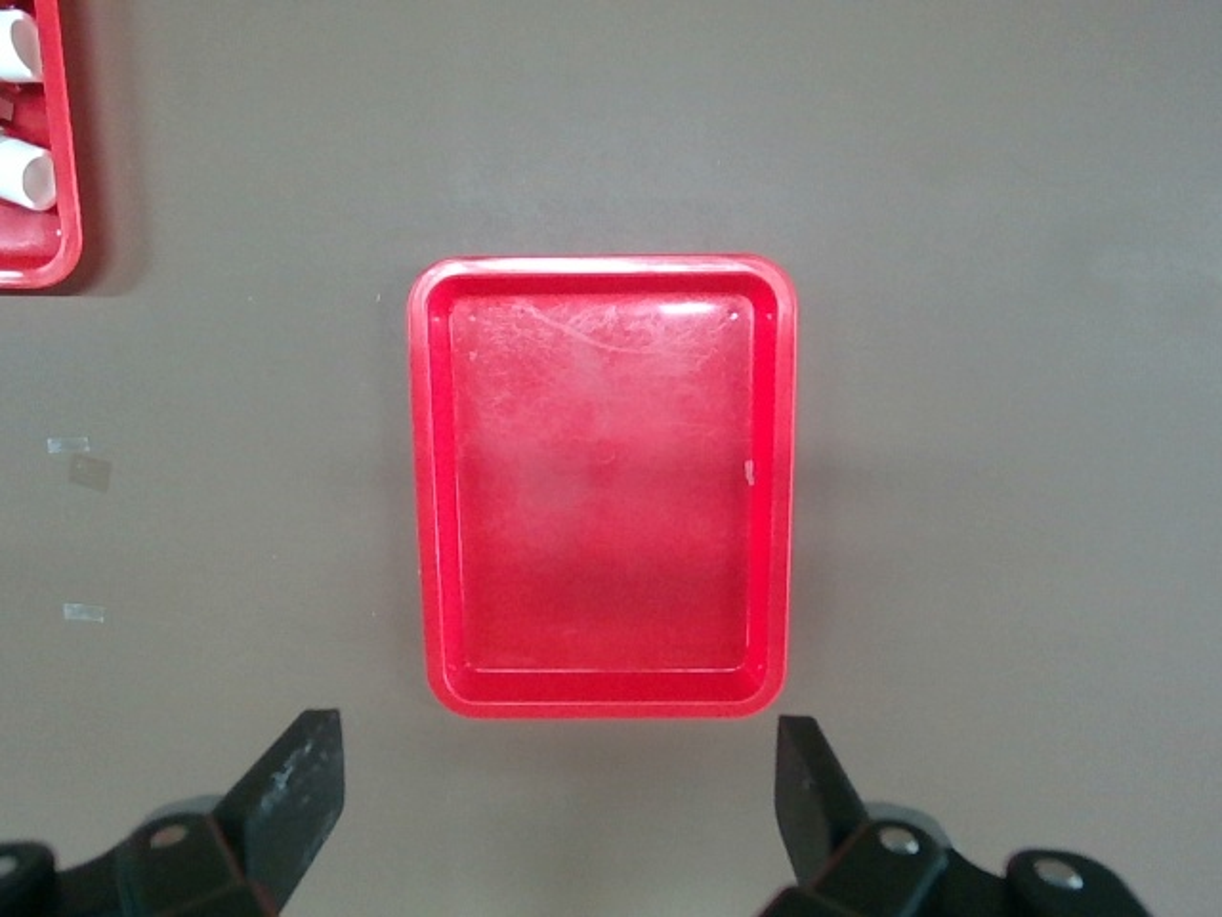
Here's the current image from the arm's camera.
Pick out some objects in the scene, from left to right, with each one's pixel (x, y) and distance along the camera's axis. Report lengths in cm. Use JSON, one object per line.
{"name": "red plastic tray", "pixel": [37, 249], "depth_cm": 52.2}
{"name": "red plastic tray", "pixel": [604, 446], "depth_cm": 54.9}

